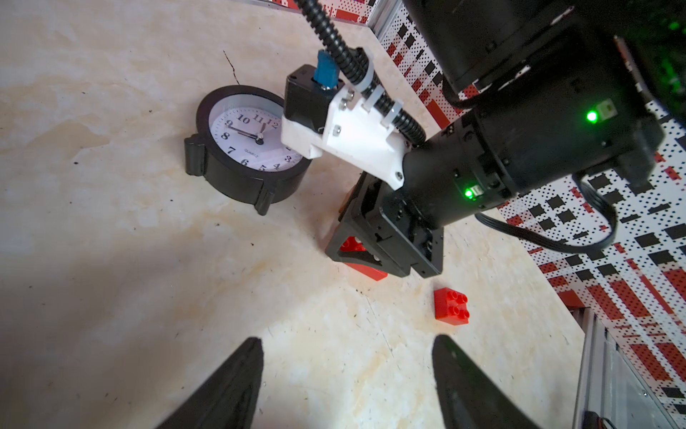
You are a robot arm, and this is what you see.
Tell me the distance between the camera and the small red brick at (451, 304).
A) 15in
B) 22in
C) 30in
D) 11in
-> D)
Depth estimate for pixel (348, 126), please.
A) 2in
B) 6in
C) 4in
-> B)
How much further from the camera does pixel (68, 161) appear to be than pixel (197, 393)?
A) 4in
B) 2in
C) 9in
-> A)
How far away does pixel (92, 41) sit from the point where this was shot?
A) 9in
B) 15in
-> A)
